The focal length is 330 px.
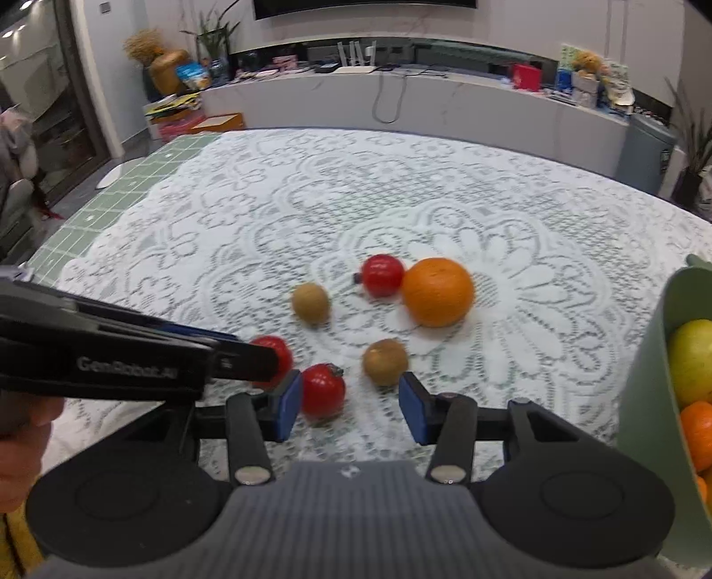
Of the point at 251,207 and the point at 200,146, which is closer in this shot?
the point at 251,207

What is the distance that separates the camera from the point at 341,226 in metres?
0.304

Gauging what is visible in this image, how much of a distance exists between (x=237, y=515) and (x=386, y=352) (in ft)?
0.475

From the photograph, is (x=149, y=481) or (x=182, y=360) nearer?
(x=149, y=481)

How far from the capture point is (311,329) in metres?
0.226

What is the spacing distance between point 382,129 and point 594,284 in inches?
61.84

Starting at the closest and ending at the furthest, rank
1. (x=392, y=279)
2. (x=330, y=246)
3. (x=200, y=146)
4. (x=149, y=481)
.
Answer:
(x=149, y=481) < (x=392, y=279) < (x=330, y=246) < (x=200, y=146)

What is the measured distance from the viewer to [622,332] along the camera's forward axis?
198mm

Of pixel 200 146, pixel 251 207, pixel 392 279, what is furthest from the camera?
pixel 200 146

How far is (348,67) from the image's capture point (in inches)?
57.76

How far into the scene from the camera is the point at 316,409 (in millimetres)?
165

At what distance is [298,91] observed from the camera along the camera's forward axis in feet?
4.994

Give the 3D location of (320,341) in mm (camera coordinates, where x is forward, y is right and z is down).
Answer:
(219, -21, 27)

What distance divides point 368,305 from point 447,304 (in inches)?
2.43

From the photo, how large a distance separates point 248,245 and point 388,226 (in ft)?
0.423

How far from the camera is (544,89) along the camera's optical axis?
1212 millimetres

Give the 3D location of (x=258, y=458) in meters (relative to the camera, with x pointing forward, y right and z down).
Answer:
(0.062, -0.019, 0.033)

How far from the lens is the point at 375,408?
0.604 feet

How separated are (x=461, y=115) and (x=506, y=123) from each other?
0.725 feet

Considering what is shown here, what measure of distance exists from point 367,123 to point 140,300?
1.605m

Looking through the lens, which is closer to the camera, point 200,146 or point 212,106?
point 200,146

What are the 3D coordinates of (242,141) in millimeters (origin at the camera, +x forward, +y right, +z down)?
(500, -184, -269)

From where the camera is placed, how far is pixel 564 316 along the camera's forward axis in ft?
0.704
